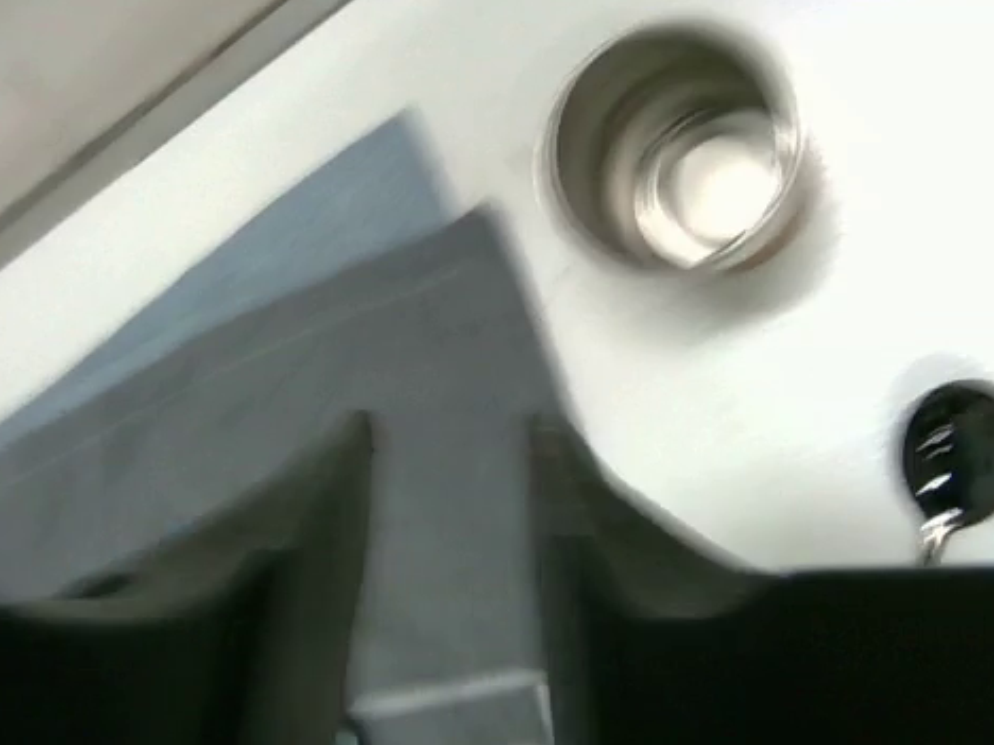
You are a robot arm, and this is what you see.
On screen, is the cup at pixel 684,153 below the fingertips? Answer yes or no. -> no
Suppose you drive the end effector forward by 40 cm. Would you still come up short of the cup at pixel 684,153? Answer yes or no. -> no
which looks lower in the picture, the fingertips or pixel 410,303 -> the fingertips
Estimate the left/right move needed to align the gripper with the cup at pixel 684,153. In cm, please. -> 8.7 cm to the right
